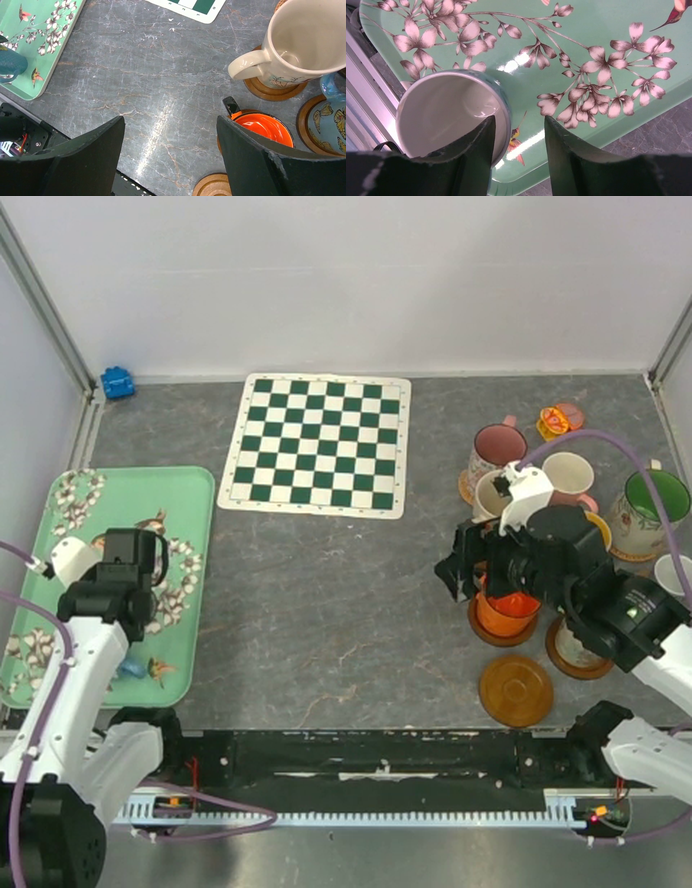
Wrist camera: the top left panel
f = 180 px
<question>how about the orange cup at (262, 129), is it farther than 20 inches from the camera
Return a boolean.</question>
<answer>false</answer>
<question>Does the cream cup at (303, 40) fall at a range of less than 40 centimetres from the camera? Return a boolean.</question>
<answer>true</answer>
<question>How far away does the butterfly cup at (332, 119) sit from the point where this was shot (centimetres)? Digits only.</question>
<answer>22</answer>
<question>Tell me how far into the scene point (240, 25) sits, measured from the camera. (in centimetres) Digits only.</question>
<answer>35</answer>
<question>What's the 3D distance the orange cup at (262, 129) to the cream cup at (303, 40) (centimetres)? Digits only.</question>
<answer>15</answer>
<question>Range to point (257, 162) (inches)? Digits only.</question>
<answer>3</answer>
